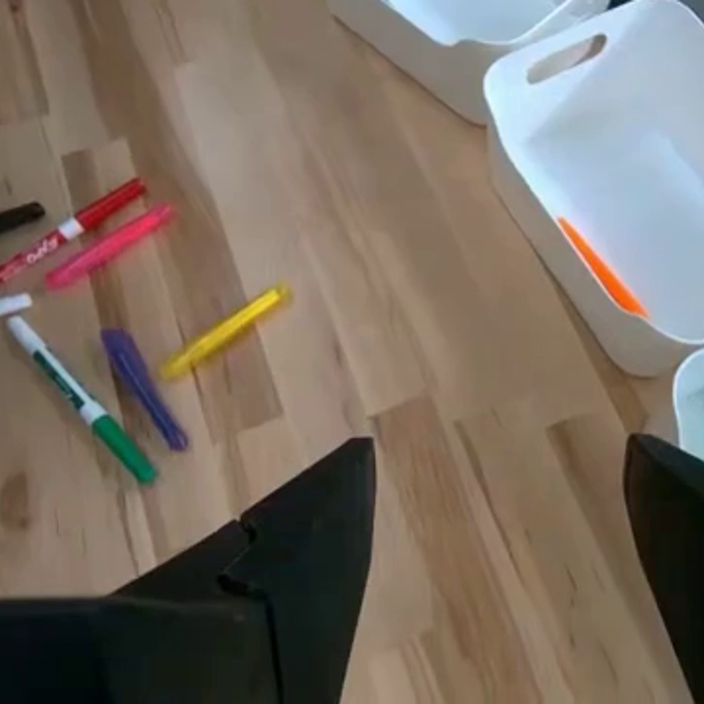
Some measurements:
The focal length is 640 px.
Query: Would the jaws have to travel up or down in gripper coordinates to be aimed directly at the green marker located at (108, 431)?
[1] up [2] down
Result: [2]
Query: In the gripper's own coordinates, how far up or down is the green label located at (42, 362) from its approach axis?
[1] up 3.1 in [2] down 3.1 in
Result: [2]
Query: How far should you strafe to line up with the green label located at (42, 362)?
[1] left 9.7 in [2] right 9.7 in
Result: [1]
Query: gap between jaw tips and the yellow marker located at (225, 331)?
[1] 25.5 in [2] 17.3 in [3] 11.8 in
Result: [3]
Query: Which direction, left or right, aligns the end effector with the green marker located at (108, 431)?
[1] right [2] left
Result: [2]
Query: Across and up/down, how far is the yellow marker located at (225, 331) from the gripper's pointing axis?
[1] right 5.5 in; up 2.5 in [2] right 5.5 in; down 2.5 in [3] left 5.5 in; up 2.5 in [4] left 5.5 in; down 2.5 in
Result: [4]
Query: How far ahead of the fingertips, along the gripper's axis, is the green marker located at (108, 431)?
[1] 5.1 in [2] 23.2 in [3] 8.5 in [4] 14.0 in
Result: [3]
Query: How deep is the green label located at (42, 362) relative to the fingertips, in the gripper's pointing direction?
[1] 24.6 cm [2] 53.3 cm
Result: [1]
